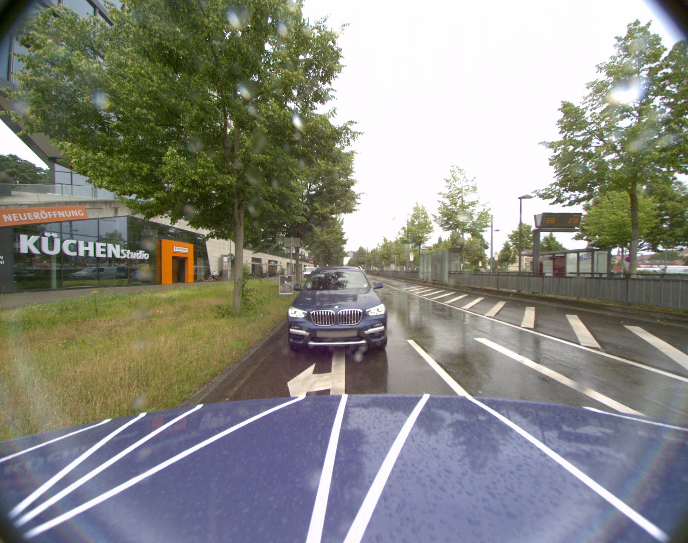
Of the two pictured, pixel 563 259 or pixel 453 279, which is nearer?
pixel 453 279

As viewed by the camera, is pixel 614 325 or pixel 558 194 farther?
pixel 558 194

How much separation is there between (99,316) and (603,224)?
28916 millimetres

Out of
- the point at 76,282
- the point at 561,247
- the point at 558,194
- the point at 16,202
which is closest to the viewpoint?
the point at 558,194

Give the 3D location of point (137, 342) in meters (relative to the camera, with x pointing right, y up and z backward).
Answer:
(-4.08, -1.34, -4.75)

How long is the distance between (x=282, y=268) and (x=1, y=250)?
49.2 metres

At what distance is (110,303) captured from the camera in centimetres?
879

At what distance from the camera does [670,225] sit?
932 inches

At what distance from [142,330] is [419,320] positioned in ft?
24.4

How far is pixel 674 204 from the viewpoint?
78.1 ft

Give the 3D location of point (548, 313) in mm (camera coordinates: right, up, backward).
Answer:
(7278, -1402, -8658)

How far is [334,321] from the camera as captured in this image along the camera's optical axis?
12.7 ft

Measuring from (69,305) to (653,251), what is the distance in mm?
46209

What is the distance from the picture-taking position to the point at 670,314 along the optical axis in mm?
5971

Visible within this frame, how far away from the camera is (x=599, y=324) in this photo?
269 inches

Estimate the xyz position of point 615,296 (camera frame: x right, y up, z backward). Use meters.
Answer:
(8.10, -0.68, -7.23)

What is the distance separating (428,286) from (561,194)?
13095 millimetres

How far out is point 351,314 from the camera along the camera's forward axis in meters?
3.96

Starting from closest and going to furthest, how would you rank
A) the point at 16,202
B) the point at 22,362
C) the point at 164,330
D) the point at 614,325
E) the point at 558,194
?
the point at 22,362
the point at 164,330
the point at 614,325
the point at 558,194
the point at 16,202

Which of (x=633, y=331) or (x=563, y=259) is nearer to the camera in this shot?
(x=633, y=331)

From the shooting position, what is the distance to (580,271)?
21.0 metres

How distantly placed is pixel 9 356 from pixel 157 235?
40.6 metres

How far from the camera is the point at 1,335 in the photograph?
4.84 m
